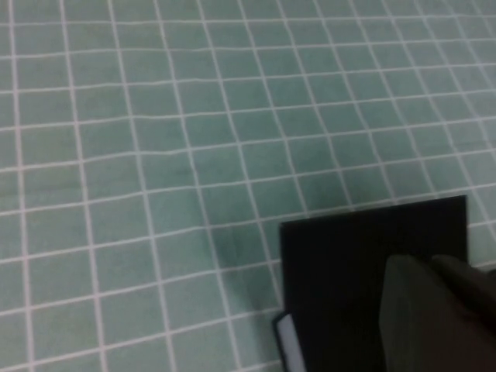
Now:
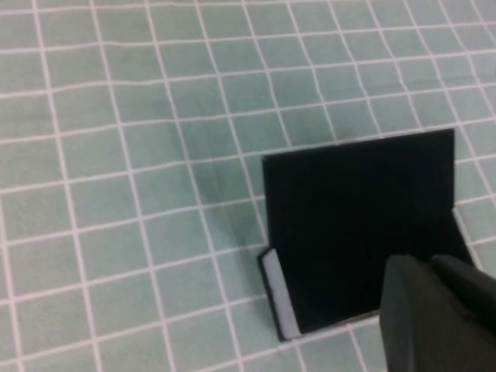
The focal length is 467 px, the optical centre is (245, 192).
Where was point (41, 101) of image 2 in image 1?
[73, 171]
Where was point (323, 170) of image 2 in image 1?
[336, 238]
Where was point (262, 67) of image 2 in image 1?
[280, 136]
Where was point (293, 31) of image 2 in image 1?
[309, 102]
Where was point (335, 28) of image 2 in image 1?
[349, 98]
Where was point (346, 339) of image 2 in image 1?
out of view
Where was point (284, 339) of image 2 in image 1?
out of view
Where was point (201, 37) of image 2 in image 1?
[224, 109]
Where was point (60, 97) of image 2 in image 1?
[90, 167]
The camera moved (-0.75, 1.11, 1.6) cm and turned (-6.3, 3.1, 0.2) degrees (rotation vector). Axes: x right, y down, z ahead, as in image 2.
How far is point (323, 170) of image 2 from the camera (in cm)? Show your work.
Same point in image 1: (336, 238)
Lens distortion: small
With the camera's turn undone = (336, 238) rotated by (6.3, -3.1, -0.2) degrees = (310, 186)
Parallax in y = 186 − 170 = 16 px
Pixels from centre = 186 − 192 = -6 px
Depth = (focal length × move down − pixels from centre × move ahead) / parallax = (467 × 1.11 − (-6) × 1.6) / 16 = (518.37 − (-9.6)) / 16 = 527.97 / 16 = 33.0 cm
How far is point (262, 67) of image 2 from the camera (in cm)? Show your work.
Same point in image 1: (280, 136)
Lens distortion: small
With the camera's turn undone = (280, 136) rotated by (6.3, -3.1, -0.2) degrees = (255, 83)
Parallax in y = 83 − 67 = 16 px
Pixels from centre = 83 − 192 = -109 px
Depth = (focal length × move down − pixels from centre × move ahead) / parallax = (467 × 1.11 − (-109) × 1.6) / 16 = (518.37 − (-174.4)) / 16 = 692.77 / 16 = 43.3 cm
